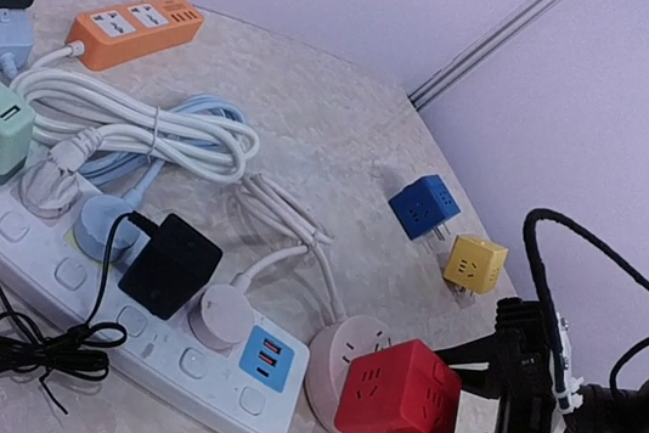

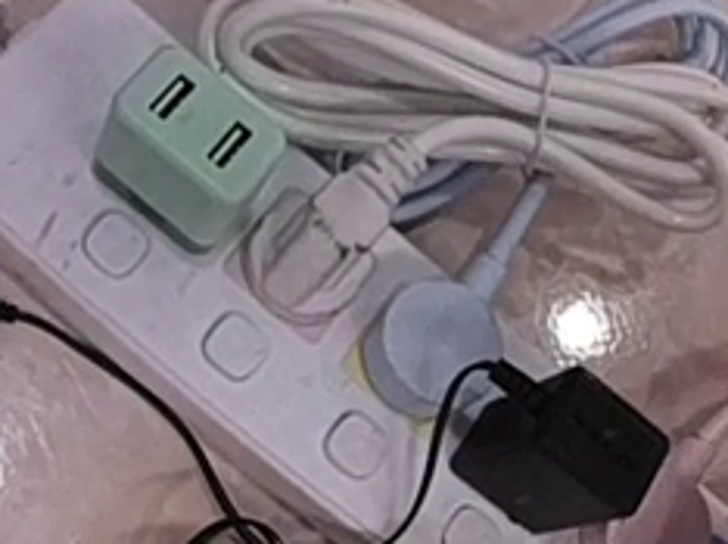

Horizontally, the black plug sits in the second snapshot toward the right.
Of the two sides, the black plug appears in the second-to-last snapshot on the left.
